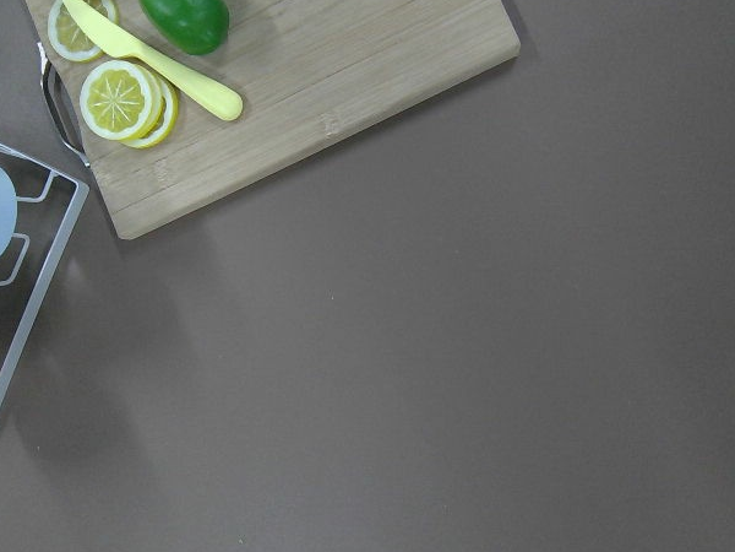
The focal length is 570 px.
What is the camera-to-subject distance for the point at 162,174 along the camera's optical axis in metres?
0.432

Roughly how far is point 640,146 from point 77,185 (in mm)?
420

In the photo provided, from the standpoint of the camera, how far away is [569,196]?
1.326ft

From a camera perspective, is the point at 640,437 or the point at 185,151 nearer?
the point at 640,437

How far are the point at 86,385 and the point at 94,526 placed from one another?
0.114 m

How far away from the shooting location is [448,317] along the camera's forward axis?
41.5 centimetres

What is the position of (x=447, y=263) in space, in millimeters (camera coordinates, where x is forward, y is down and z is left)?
(416, -9, -58)

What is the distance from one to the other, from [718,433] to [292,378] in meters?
0.302

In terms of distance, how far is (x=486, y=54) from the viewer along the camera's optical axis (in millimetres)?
403

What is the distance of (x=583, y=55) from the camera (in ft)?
1.324

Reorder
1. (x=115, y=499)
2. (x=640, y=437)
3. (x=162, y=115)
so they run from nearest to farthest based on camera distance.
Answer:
(x=640, y=437) < (x=162, y=115) < (x=115, y=499)

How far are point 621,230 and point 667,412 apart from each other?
0.130 meters

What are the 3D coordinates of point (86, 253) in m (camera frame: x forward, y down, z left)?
(0.459, -0.018, 0.227)

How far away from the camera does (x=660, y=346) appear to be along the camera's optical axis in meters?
0.394

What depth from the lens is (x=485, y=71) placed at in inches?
16.27

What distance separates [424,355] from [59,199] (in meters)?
0.318

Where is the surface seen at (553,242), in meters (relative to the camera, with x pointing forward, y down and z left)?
(0.405, -0.024, -0.132)

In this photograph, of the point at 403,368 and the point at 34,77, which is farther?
the point at 34,77

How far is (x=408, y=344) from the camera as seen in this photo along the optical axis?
420mm

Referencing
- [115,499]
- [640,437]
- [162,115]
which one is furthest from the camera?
[115,499]

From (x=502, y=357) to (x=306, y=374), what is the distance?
0.478 ft

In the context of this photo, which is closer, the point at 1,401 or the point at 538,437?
the point at 538,437

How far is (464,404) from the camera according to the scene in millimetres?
413
